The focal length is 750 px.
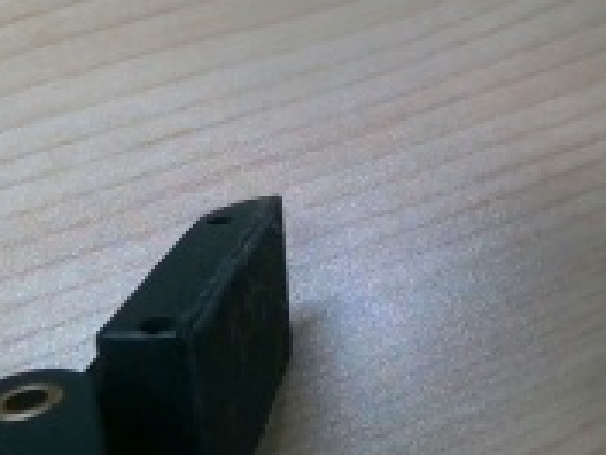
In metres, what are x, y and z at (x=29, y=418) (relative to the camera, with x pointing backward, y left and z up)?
(-0.067, 0.022, -0.016)

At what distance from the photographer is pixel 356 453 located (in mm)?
100

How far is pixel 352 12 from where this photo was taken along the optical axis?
0.456ft

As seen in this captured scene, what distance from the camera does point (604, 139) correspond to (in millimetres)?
118

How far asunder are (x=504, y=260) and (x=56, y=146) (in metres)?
0.076

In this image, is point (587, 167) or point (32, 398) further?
point (587, 167)

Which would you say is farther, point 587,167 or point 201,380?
point 587,167

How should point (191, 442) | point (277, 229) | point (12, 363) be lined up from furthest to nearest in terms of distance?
point (12, 363)
point (277, 229)
point (191, 442)

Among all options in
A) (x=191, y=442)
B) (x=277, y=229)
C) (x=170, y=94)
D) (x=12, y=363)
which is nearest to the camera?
(x=191, y=442)

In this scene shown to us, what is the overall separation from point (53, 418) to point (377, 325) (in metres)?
0.052

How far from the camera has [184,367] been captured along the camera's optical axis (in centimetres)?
6.7

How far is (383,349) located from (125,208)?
4.7cm

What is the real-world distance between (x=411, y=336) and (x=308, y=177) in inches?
1.25

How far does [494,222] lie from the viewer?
0.373ft

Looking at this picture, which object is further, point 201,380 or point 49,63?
point 49,63

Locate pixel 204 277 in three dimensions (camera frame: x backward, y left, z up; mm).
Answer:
(-76, 9, -5)

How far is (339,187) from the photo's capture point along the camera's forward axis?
0.121m

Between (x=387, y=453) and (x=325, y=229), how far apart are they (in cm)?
3.6

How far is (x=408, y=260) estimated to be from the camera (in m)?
0.113

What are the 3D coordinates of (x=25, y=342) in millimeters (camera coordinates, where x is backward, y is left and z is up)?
(-115, 39, -16)

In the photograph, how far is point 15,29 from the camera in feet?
0.481

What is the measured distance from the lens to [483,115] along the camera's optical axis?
0.124 metres
